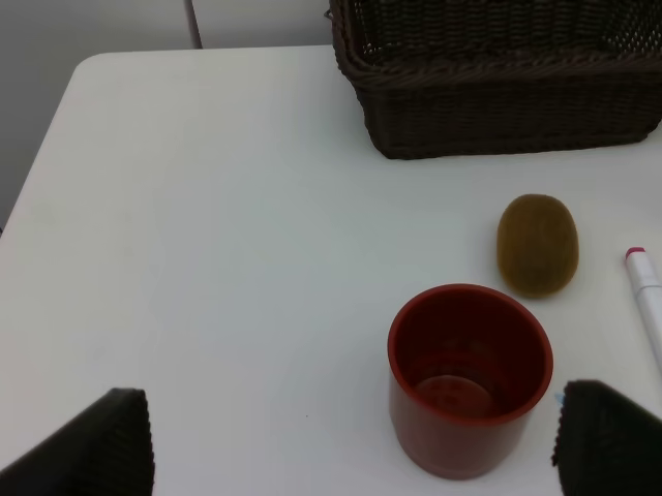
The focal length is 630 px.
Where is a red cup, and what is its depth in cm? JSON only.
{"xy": [471, 378], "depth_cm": 39.9}
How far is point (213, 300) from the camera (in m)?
0.462
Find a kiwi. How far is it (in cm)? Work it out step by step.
Location: (538, 244)
Endpoints: (497, 246), (578, 246)
Apparent size = 578 - 497 = 81 px
Actual size ≈ 5.5 cm
Distance from the camera = focal length · actual size / apparent size = 630 · 5.5 / 81 = 42.8 cm
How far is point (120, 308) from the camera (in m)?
0.459
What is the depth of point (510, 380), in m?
0.370
